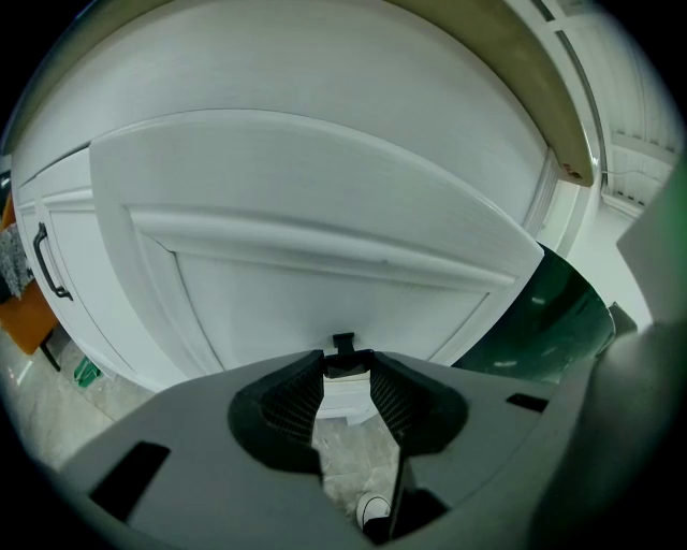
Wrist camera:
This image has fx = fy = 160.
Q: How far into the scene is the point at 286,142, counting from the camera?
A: 4.5 centimeters
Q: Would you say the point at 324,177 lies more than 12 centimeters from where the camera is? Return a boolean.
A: false
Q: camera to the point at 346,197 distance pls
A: 5.9 centimeters
